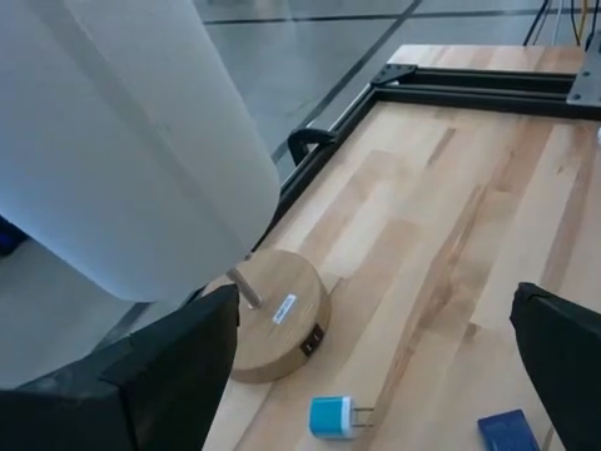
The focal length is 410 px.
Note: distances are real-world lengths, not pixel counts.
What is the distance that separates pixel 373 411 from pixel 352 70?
2626 millimetres

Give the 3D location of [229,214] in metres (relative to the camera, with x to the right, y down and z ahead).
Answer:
(-0.043, -0.006, 0.254)

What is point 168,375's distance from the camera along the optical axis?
0.236 ft

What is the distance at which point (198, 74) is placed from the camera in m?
0.220

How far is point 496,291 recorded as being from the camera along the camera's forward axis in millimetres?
373

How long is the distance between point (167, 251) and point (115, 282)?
4.7cm

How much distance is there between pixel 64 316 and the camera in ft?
6.407

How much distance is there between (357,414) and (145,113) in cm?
28.8

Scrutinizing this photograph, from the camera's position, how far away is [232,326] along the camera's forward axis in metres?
0.102

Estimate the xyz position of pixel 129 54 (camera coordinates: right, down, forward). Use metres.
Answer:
(-0.073, -0.073, 0.181)

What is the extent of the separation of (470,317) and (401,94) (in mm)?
393

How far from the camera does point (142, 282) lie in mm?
258

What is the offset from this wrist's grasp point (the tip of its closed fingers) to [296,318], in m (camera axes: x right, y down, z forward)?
(-0.024, 0.070, 0.285)

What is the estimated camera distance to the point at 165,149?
0.679 feet

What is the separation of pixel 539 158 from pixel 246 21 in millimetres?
4088

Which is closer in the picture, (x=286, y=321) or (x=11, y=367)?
(x=286, y=321)

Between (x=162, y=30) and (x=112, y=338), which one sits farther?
(x=112, y=338)

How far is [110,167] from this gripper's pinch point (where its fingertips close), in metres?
0.147

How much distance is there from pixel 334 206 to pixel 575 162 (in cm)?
29.1

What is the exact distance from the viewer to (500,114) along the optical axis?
21.20 inches

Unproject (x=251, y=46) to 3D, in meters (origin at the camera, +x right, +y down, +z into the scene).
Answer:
(-0.411, -1.517, 3.506)

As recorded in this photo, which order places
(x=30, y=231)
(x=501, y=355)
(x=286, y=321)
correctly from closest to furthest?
1. (x=30, y=231)
2. (x=501, y=355)
3. (x=286, y=321)

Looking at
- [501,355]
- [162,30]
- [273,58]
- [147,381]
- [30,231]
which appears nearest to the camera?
[147,381]

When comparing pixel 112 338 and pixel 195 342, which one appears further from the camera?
pixel 112 338

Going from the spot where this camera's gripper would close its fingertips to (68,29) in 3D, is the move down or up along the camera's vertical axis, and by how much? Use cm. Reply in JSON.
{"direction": "up", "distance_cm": 9.4}

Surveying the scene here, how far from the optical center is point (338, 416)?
1.052ft

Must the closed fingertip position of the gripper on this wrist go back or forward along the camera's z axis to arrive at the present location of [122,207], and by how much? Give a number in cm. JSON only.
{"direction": "forward", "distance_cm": 10.4}
